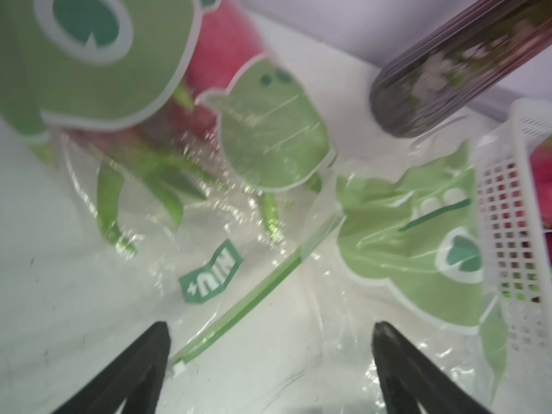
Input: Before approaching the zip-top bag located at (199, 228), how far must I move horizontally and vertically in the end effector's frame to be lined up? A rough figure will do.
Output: The sideways and vertical offset from the gripper's axis to the zip-top bag located at (199, 228) is 7 cm left and 4 cm down.
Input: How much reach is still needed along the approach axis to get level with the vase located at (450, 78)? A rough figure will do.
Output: 22 cm in the pointing direction.
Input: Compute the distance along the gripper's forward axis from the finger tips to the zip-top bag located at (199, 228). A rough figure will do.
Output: About 13 cm, forward only.
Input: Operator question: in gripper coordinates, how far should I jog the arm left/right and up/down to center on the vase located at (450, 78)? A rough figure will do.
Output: The in-plane displacement from the gripper axis to the vase located at (450, 78) amounts to 19 cm right and 9 cm up.
